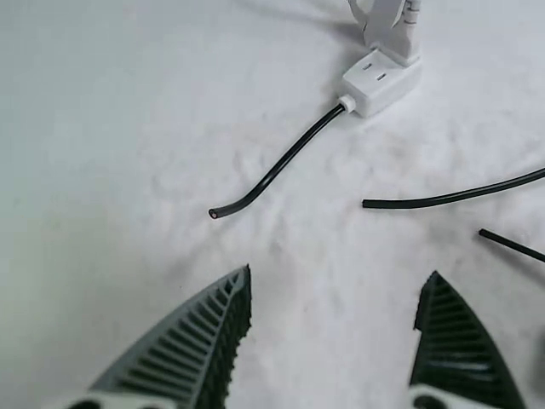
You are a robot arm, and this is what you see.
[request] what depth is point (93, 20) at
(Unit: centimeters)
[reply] 27.3 cm or so.
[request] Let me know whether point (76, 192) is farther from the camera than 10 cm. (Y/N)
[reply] Y
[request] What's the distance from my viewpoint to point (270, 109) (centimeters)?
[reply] About 23.0 cm from the camera.
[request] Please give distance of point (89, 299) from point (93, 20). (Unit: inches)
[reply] Approximately 7.7 in.
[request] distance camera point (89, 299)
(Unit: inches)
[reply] Depth: 7.7 in.
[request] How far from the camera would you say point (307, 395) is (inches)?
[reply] Approximately 6.7 in.
